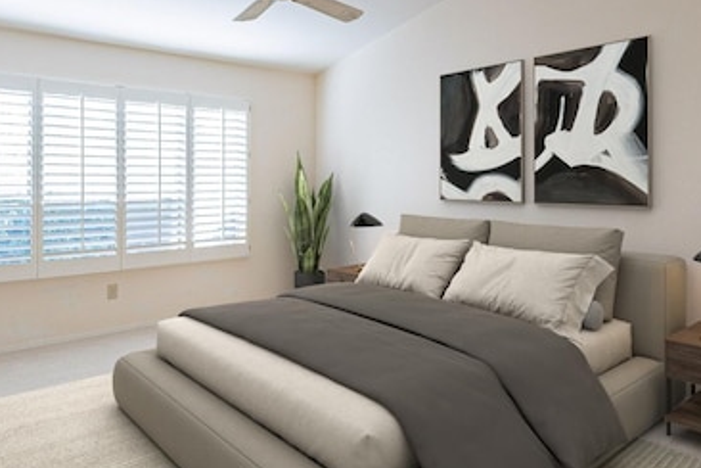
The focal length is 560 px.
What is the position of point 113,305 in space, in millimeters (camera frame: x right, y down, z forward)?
(-2028, 594, 5005)

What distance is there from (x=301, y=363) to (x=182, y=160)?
328cm

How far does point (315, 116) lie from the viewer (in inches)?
237

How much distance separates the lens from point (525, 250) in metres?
3.43

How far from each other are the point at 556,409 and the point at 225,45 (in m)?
4.01

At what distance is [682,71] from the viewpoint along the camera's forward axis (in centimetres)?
314

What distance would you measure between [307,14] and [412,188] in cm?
173

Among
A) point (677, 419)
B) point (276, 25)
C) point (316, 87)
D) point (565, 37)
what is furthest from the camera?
point (316, 87)

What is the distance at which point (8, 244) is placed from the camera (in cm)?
437

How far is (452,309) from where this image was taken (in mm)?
3055

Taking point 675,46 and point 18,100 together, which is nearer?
point 675,46

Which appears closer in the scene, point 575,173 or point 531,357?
point 531,357

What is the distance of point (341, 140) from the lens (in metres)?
5.67

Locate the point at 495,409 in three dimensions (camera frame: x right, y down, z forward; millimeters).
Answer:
(543, 641, 2129)

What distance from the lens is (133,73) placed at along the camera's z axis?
4.84 metres

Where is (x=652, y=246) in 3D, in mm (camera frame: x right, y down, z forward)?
(1886, 69, 3418)

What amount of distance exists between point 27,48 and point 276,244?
111 inches

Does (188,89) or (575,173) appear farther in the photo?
(188,89)

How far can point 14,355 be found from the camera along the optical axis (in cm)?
445

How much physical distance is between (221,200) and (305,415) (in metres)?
3.65

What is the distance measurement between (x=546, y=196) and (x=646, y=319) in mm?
1071

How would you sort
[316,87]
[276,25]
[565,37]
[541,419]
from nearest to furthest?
[541,419]
[565,37]
[276,25]
[316,87]

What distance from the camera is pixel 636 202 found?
340 centimetres
